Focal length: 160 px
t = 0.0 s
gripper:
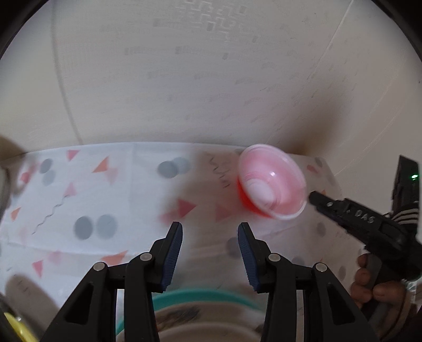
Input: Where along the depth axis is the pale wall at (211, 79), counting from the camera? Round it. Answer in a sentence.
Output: By my estimate, the pale wall at (211, 79) is 19 cm from the camera.
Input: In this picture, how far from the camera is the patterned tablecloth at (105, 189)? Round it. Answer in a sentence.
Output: The patterned tablecloth at (105, 189) is at a depth of 19 cm.
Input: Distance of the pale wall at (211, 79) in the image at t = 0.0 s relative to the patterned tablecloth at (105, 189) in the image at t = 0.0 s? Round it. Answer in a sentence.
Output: Measured point to point, the patterned tablecloth at (105, 189) in the image at t = 0.0 s and the pale wall at (211, 79) in the image at t = 0.0 s are 21 cm apart.
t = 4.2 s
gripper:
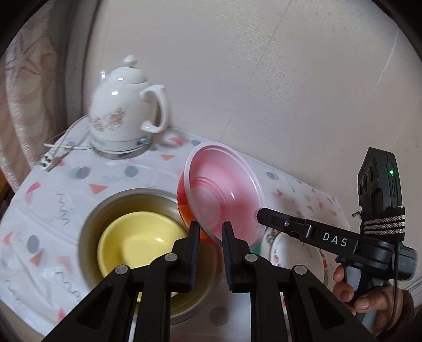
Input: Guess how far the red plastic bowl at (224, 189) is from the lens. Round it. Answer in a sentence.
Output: Along the camera's viewing axis, the red plastic bowl at (224, 189) is 21 cm out.
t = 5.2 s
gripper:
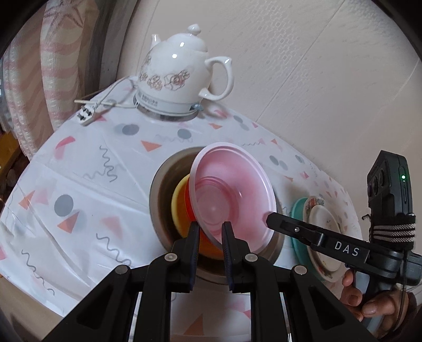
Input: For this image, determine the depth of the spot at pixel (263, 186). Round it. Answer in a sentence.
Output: The picture puts the spot at pixel (263, 186) at a depth of 19 cm.
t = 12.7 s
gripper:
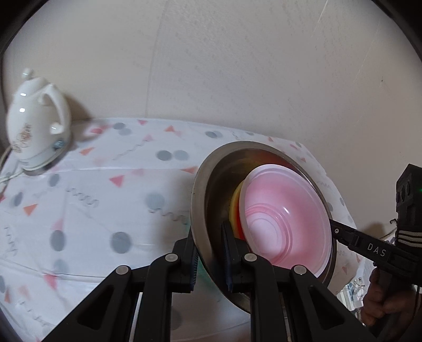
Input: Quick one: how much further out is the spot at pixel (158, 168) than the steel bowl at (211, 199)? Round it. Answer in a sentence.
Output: From the camera, the spot at pixel (158, 168) is more distant than the steel bowl at (211, 199) by 15 cm.
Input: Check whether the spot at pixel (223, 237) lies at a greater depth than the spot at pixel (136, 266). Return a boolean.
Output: False
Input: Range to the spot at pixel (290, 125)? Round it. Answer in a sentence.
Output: The distance between the lens and the spot at pixel (290, 125) is 54 cm.
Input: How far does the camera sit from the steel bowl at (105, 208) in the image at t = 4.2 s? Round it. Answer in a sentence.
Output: The steel bowl at (105, 208) in the image at t = 4.2 s has a depth from the camera of 17 cm.
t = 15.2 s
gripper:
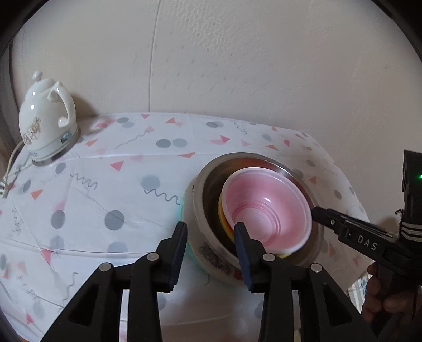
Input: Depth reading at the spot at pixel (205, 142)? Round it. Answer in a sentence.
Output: The scene depth at the spot at pixel (205, 142) is 34 cm.
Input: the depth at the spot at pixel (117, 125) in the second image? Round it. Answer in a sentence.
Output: Measured from the camera, the spot at pixel (117, 125) in the second image is 24 cm away.
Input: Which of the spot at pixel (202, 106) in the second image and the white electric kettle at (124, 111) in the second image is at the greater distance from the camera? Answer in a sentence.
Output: Out of the spot at pixel (202, 106) in the second image and the white electric kettle at (124, 111) in the second image, the one further from the camera is the spot at pixel (202, 106) in the second image.
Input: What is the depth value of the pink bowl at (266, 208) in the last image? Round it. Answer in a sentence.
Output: The distance between the camera and the pink bowl at (266, 208) in the last image comes out to 22 cm.
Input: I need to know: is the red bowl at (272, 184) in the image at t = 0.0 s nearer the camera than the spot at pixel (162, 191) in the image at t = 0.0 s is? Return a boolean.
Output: False
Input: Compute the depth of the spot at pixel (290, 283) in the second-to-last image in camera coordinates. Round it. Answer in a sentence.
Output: The distance between the lens and the spot at pixel (290, 283) in the second-to-last image is 6 cm.
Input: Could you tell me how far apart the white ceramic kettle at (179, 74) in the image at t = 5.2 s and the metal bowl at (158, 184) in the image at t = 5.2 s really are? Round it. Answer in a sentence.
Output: Measured in 3D, the distance from the white ceramic kettle at (179, 74) in the image at t = 5.2 s to the metal bowl at (158, 184) in the image at t = 5.2 s is 20 cm.
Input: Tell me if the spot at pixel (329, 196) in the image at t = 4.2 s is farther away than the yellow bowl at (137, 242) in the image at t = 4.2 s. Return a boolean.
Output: True
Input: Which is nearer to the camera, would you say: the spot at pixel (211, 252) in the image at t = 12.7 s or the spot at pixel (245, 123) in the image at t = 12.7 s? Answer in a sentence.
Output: Weighing the spot at pixel (211, 252) in the image at t = 12.7 s against the spot at pixel (245, 123) in the image at t = 12.7 s for camera distance, the nearer is the spot at pixel (211, 252) in the image at t = 12.7 s.
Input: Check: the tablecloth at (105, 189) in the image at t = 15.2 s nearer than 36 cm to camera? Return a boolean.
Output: True
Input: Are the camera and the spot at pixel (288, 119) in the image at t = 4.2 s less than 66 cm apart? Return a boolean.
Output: True
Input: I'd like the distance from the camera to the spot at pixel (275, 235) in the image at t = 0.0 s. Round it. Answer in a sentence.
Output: From where the picture was taken, the spot at pixel (275, 235) in the image at t = 0.0 s is about 22 cm away.
